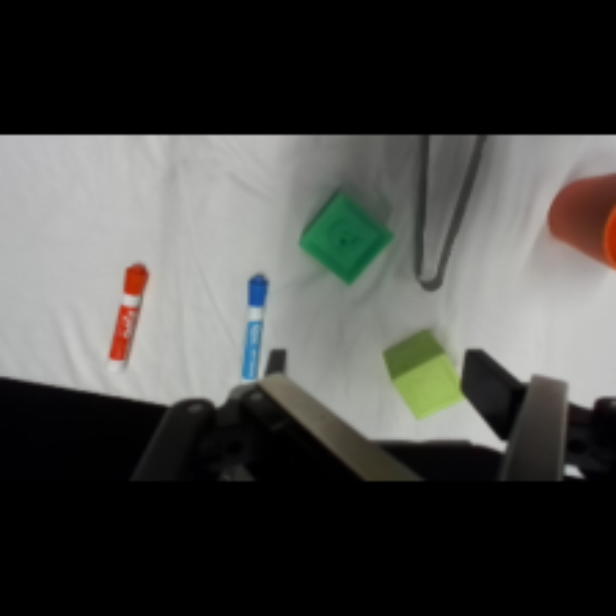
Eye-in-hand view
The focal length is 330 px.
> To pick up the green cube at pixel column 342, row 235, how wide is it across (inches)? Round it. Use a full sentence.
The breadth of the green cube at pixel column 342, row 235 is about 2 inches.
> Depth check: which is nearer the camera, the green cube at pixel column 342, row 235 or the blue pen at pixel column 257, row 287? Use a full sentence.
Of the green cube at pixel column 342, row 235 and the blue pen at pixel column 257, row 287, the shallower in depth is the green cube.
